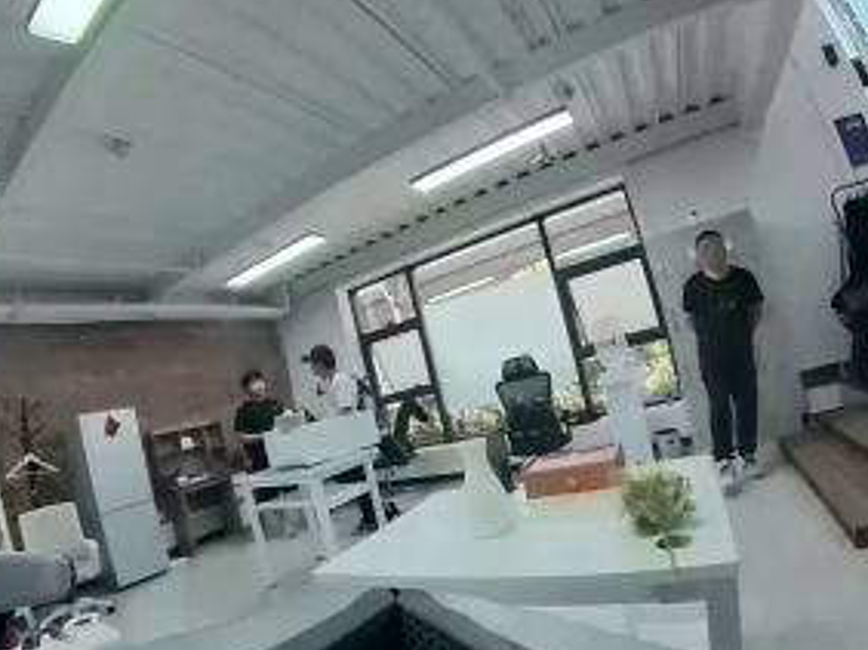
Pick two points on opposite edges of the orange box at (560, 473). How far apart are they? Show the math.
Real span ~ 22.7 cm
Opposite edges: (526, 477), (620, 466)
Span in pixels = sqrt((620 - 526)**2 + (477 - 466)**2) = 95 px
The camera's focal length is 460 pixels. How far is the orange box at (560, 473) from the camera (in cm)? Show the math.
Depth = focal length * real span / span in pixels = 460 * 22.7 / 95 = 109.9 cm
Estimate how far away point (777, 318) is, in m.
2.959
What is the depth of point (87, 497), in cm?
339.5
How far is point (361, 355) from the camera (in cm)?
534.6
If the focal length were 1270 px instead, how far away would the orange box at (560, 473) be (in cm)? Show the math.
Depth = focal length * real span / span in pixels = 1270 * 22.7 / 95 = 303.5 cm
